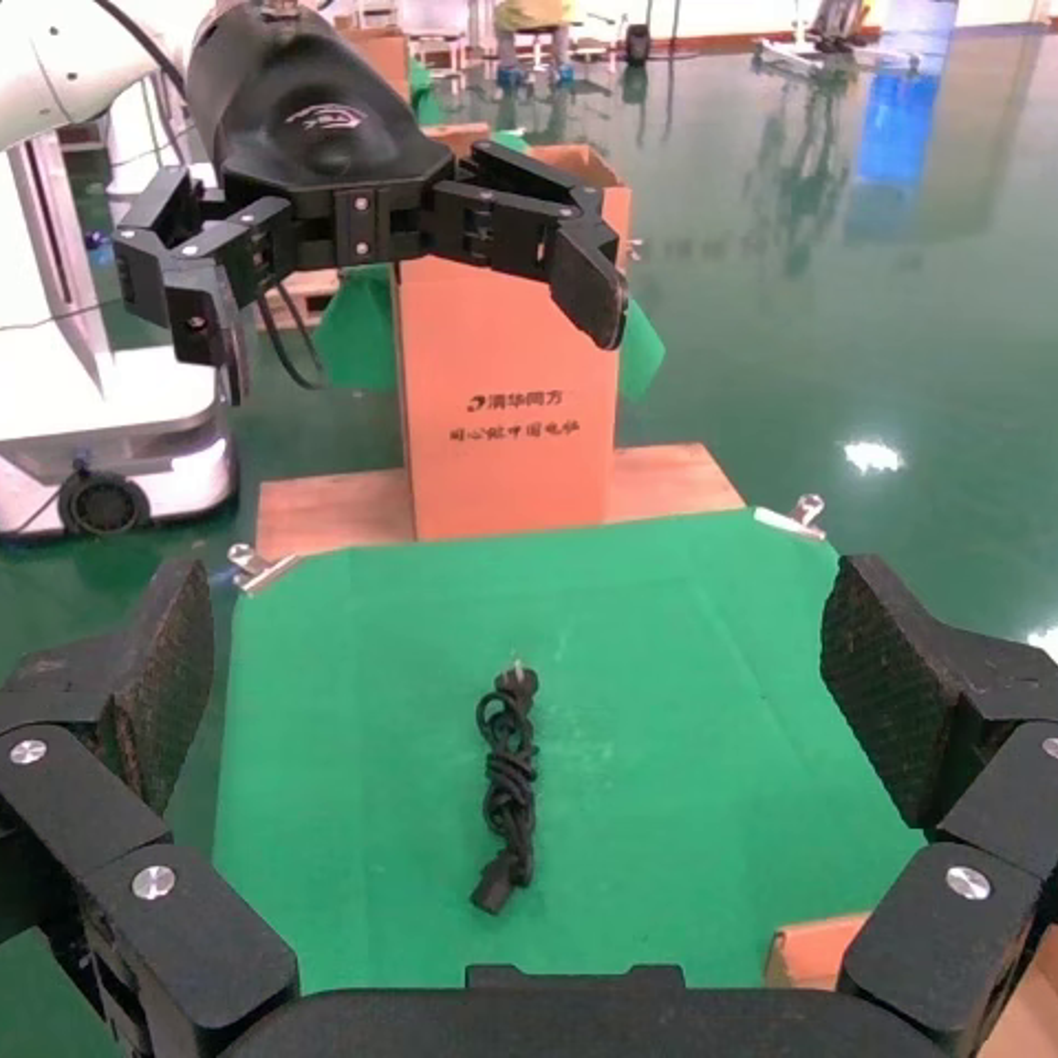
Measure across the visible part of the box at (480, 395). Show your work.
Physical size: about 19.9 cm
Opposite edges: (403, 400), (616, 389)
Size in the image = sqrt((616 - 403)^2 + (400 - 389)^2) = 213 px
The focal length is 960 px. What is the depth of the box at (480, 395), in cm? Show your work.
Depth = focal length * physical size / size in the image = 960 * 19.9 / 213 = 89.7 cm
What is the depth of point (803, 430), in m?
1.163
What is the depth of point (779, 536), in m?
0.950
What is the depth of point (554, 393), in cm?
89.1
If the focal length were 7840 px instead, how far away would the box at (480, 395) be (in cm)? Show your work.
Depth = focal length * physical size / size in the image = 7840 * 19.9 / 213 = 732.5 cm
